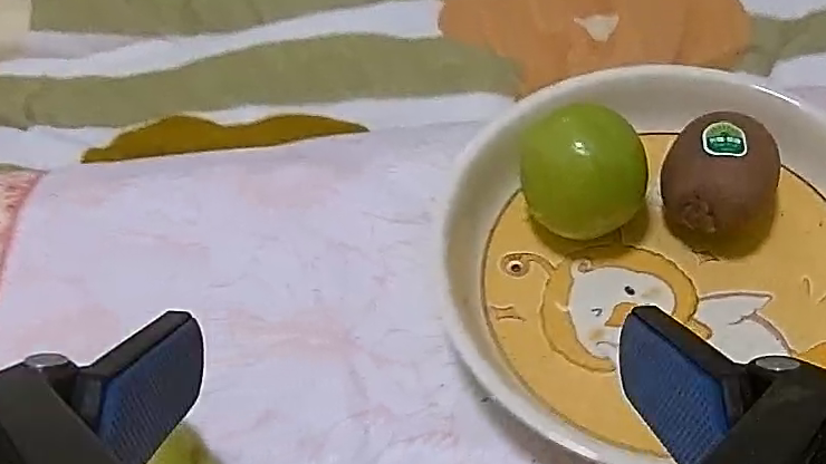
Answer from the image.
what is distance of the plate to the camera
Answer in centimetres. No need to be exact. -> 31 cm.
How wide is the green apple at pixel (x=582, y=163) where the fingers would close on it? Answer in centimetres. No need to be exact. -> 5 cm.
What's the camera's distance to the green apple at pixel (x=582, y=163)? Answer in centimetres. No need to be exact. -> 32 cm.
How far off is the green apple at pixel (x=582, y=163) from the plate at pixel (x=824, y=284)? Answer in centimetres. No need to be exact. -> 12 cm.
